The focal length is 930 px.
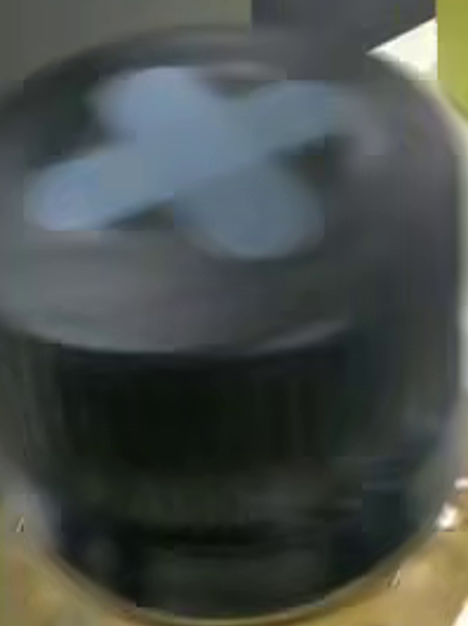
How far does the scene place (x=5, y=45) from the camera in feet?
0.396

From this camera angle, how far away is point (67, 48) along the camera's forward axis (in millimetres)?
127

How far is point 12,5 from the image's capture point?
0.117 metres

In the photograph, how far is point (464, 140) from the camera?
39.3 cm

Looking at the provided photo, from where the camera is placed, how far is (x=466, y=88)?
0.392 m
